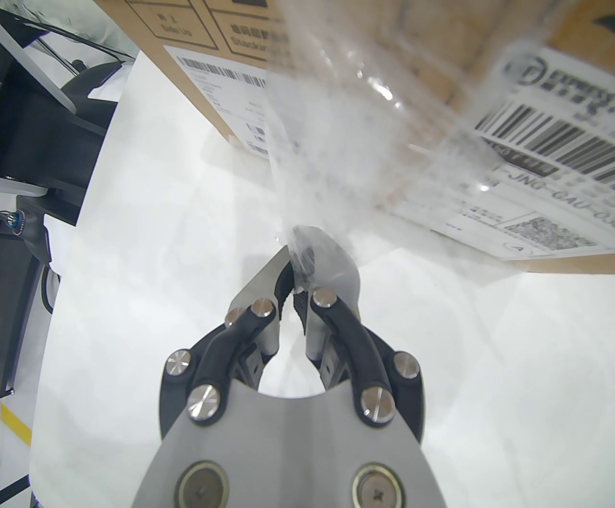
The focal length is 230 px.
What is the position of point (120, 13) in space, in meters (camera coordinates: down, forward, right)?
(-0.095, 0.081, -0.070)

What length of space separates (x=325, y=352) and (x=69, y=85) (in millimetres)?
910

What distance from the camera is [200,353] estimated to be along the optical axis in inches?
2.97

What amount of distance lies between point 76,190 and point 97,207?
423mm

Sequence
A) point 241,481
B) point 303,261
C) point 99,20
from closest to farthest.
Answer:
point 241,481 → point 303,261 → point 99,20

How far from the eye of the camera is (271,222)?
0.587 feet

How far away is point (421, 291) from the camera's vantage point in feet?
0.491

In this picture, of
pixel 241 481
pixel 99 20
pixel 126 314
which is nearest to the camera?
pixel 241 481

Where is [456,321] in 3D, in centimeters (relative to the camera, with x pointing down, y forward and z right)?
(4.8, 14.3, 10.6)

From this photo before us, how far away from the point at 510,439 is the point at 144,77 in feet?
1.412

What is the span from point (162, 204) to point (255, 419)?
20.2 centimetres

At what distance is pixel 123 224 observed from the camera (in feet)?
0.691

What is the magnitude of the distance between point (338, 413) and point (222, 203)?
17.2 cm

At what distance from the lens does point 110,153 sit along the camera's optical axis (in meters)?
0.221

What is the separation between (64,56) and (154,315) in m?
1.417

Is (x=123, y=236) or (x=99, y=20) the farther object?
(x=99, y=20)

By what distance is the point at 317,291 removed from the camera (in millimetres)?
92

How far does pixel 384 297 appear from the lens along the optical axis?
0.506 feet

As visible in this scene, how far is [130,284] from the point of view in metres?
0.203

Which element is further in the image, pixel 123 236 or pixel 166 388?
pixel 123 236

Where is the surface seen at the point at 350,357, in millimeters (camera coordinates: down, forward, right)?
(33, 68, 16)

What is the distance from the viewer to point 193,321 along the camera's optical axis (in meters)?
0.186

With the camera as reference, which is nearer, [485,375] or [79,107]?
[485,375]
